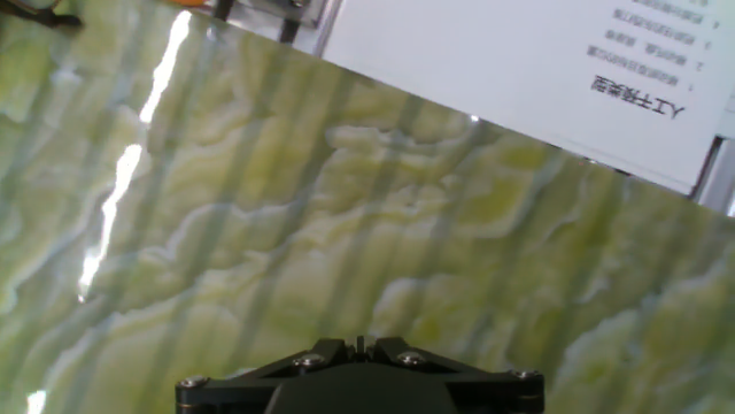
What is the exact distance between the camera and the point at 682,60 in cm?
27.8

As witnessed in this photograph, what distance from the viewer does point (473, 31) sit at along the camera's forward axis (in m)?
0.28

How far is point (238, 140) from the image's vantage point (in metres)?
0.29

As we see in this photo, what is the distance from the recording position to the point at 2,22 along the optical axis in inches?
11.67

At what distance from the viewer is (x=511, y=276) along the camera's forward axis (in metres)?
0.28

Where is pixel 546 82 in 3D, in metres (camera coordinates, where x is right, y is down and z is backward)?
(0.095, -0.065, -0.282)

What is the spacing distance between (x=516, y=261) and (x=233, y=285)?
0.16 metres

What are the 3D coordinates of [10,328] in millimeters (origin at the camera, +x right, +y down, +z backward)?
(-207, 72, -298)

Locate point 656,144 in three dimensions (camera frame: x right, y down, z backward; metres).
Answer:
(0.153, -0.031, -0.279)

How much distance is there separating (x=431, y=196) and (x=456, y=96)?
56mm

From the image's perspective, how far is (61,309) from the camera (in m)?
0.30

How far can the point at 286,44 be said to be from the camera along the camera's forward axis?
289mm

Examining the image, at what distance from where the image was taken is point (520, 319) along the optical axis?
0.931ft

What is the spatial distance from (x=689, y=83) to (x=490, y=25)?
0.360 ft

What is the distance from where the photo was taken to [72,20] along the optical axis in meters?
0.29

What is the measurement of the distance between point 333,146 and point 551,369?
170mm

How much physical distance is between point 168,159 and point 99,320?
0.326 ft

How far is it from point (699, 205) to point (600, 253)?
0.192 ft
